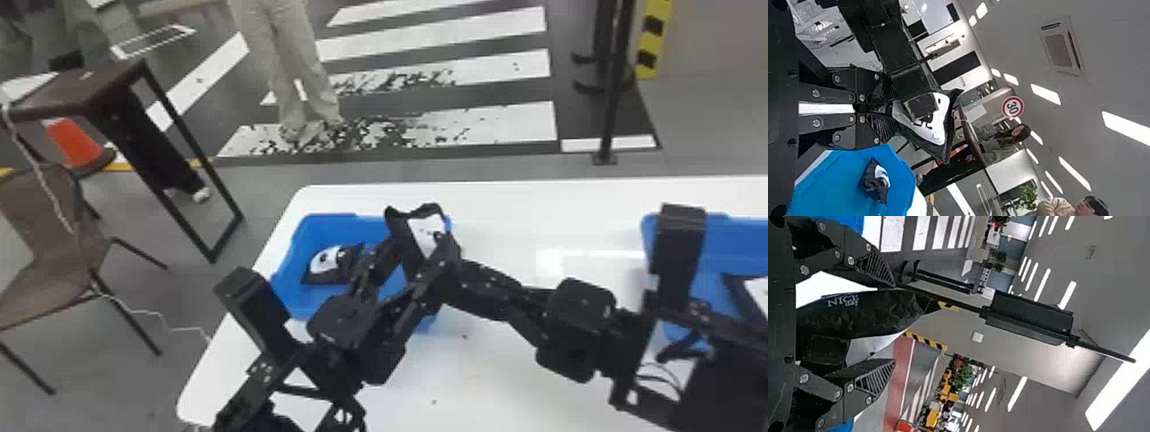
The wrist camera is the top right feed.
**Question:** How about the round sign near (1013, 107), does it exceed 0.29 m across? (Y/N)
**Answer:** Y.

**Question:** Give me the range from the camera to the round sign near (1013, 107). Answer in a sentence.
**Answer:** The range from the camera to the round sign near (1013, 107) is 3.91 m.

